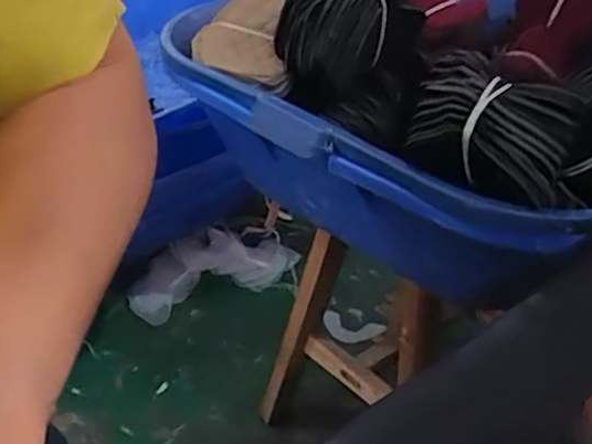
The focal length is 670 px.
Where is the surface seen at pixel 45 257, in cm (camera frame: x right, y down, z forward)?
(-8.9, 1.3, 23.4)

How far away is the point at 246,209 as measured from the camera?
1663 millimetres

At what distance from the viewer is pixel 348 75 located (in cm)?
57.2

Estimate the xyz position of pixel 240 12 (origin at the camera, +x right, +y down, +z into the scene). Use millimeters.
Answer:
(-55, -205, 655)

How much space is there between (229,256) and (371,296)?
330mm

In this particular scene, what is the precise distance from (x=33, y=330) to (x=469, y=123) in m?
0.318

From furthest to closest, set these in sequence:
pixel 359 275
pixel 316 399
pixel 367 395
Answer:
pixel 359 275
pixel 316 399
pixel 367 395

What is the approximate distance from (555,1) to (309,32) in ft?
1.411

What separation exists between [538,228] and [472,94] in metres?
0.100

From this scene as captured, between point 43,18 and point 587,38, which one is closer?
point 43,18

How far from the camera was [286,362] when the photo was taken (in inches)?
41.51

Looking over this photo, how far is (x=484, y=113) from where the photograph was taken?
44.1cm

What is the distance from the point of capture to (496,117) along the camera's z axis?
0.442 m

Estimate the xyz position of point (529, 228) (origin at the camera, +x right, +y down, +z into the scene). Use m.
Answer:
(0.158, 0.004, 0.459)

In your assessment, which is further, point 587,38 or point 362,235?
point 587,38

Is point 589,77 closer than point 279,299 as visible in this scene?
Yes

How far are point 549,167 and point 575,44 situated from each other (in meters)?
0.405

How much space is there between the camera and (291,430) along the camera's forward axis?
3.810ft

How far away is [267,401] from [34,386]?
97.8 cm

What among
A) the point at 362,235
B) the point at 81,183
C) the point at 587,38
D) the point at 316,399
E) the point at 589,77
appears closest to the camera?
the point at 81,183

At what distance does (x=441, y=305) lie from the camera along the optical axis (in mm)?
820

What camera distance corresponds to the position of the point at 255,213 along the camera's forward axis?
1.654 m

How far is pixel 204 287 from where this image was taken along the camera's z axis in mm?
1433
